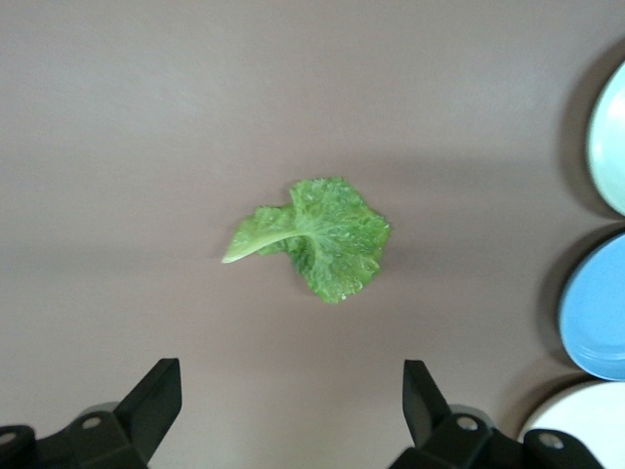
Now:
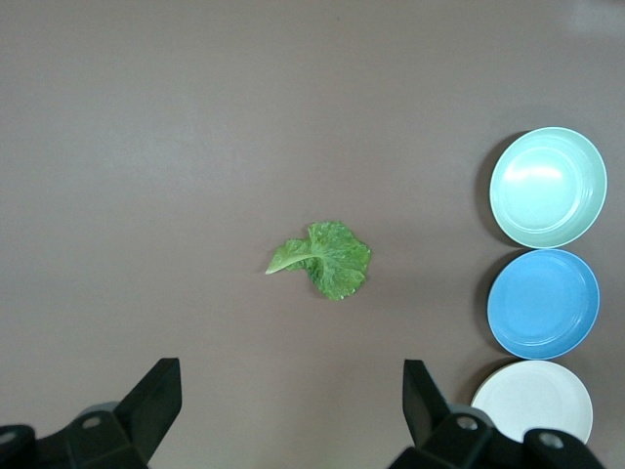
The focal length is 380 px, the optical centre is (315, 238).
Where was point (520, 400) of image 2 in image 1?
[588, 428]
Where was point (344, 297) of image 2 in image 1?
[346, 297]
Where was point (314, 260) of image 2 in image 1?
[301, 240]
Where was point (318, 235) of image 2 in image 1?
[307, 201]
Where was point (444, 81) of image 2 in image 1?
out of view
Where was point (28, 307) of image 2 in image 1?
out of view
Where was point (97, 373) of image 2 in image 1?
out of view
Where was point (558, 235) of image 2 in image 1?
out of view
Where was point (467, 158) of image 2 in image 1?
[556, 73]
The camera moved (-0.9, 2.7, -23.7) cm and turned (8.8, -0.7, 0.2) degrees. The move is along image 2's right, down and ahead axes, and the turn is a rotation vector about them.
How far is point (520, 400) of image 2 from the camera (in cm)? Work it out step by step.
In image 1: (588, 428)
Lens distortion: small
With the camera's turn undone = (588, 428) rotated by (-8.8, 0.7, -0.2) degrees = (623, 509)
Disparity in y = 509 − 400 = 109 px
Pixels from centre = 509 − 238 = 271 px
Depth = (focal length × move down − pixels from centre × move ahead) ÷ disparity = (380 × 2.7 − 271 × (-23.7)) ÷ 109 = (1026 − (-6422.7)) ÷ 109 = 7448.7 ÷ 109 = 68.3 cm
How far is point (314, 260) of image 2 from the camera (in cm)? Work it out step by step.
In image 1: (301, 240)
Lens distortion: small
With the camera's turn undone = (301, 240) rotated by (-8.8, 0.7, -0.2) degrees = (306, 299)
Disparity in y = 299 − 260 = 39 px
Pixels from centre = 299 − 238 = 61 px
Depth = (focal length × move down − pixels from centre × move ahead) ÷ disparity = (380 × 2.7 − 61 × (-23.7)) ÷ 39 = (1026 − (-1445.7)) ÷ 39 = 2471.7 ÷ 39 = 63.4 cm
